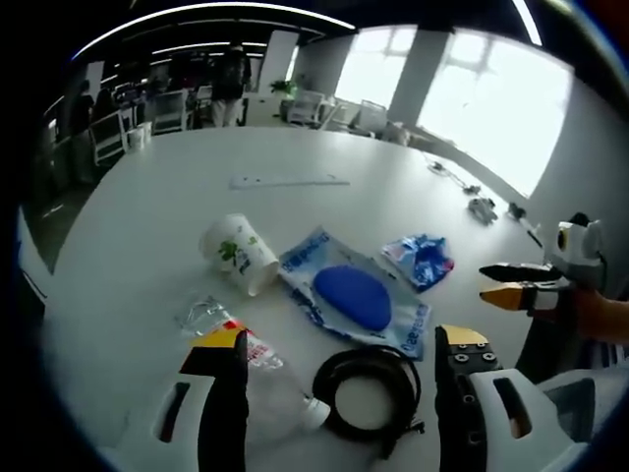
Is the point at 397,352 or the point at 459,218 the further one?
the point at 459,218

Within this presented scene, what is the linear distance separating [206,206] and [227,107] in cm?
244.6

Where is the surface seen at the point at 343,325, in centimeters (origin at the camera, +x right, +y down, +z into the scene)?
(1.0, 9.7, 22.9)

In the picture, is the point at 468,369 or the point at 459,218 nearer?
the point at 468,369

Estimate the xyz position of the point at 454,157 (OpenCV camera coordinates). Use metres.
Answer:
(1.401, -0.989, 2.009)

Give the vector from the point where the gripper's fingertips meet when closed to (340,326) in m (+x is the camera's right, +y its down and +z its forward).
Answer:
(0.009, 0.047, 0.103)

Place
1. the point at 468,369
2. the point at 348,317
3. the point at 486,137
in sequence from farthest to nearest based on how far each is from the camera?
the point at 486,137, the point at 348,317, the point at 468,369

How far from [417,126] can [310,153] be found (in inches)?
96.47

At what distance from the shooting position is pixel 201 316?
14.3 centimetres

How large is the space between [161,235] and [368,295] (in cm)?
33.1

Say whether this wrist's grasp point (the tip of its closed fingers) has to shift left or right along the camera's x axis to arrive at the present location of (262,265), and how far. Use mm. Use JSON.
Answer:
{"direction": "left", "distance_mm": 73}

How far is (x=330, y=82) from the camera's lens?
376.9 cm

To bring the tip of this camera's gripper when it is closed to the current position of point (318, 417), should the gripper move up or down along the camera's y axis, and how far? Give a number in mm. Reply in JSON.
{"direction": "down", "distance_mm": 86}

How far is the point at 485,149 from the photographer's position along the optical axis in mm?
1684

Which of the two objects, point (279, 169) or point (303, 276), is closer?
point (303, 276)

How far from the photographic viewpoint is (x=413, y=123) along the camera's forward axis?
2.400 meters

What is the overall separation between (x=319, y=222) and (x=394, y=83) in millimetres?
3399

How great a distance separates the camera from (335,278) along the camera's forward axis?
0.271 metres

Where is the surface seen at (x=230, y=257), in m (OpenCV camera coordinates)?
(-0.112, 0.016, 0.203)

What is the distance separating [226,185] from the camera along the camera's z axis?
39.3 cm

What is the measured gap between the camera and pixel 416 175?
31.44 inches

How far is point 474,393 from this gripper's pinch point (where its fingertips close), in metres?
0.094

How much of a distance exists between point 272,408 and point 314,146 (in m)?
0.786

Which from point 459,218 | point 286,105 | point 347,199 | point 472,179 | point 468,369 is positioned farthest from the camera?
point 286,105

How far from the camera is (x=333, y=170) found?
582mm

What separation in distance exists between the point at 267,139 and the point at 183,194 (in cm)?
45.9

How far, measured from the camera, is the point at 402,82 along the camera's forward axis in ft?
7.521
